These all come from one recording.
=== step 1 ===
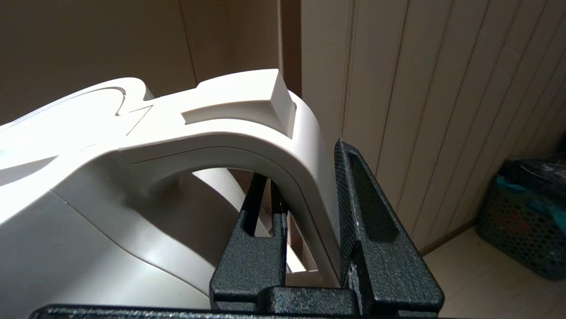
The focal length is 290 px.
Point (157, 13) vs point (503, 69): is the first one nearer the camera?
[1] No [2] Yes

2

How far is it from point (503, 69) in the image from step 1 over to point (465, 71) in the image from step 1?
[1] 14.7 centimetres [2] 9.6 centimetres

1

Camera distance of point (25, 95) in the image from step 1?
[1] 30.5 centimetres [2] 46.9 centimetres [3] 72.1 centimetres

1

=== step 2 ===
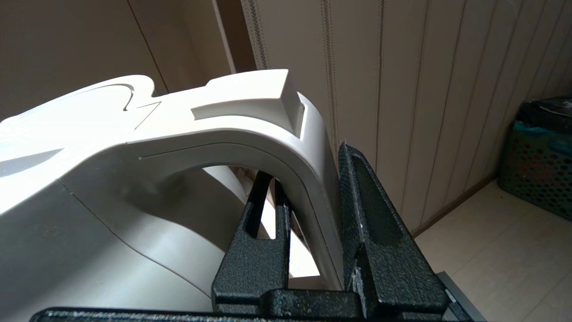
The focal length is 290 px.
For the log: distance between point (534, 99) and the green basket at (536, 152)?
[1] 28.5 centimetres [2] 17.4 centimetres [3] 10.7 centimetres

2

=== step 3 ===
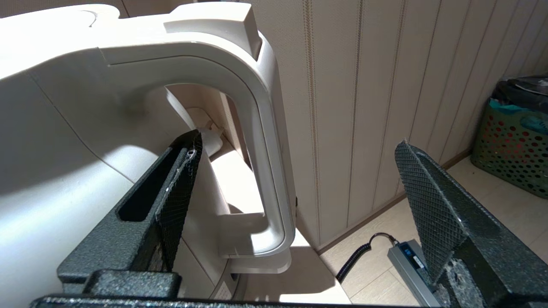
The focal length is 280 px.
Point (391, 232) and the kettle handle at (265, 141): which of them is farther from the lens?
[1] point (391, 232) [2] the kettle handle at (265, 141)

1

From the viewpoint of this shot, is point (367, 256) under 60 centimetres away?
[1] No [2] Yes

1

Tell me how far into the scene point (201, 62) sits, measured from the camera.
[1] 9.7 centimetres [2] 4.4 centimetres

1

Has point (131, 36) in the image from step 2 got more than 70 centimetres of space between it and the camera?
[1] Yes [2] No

2

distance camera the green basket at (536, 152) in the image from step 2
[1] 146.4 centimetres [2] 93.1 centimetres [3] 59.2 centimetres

2

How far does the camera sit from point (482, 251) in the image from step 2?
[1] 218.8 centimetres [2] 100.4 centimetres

2

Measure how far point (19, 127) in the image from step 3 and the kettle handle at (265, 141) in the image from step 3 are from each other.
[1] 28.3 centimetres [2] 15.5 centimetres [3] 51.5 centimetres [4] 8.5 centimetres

4

